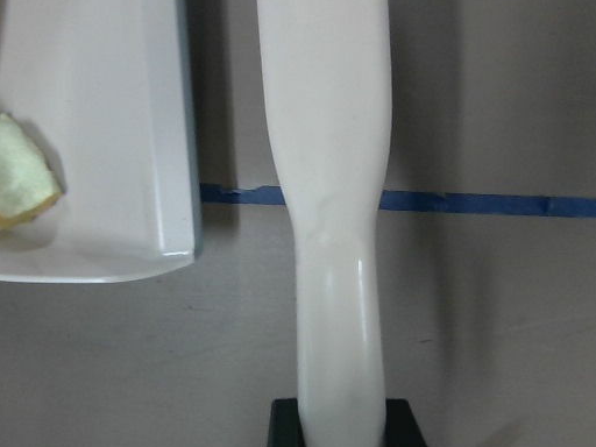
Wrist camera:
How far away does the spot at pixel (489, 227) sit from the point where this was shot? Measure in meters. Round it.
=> 0.28 meters
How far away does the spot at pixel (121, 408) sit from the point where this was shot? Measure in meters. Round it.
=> 0.31 meters
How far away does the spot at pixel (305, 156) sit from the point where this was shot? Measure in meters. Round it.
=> 0.15 meters
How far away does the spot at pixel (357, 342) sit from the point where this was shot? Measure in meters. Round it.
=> 0.14 meters
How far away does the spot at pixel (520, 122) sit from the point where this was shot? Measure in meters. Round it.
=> 0.27 meters
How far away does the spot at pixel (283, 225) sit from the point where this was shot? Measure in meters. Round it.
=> 0.29 meters
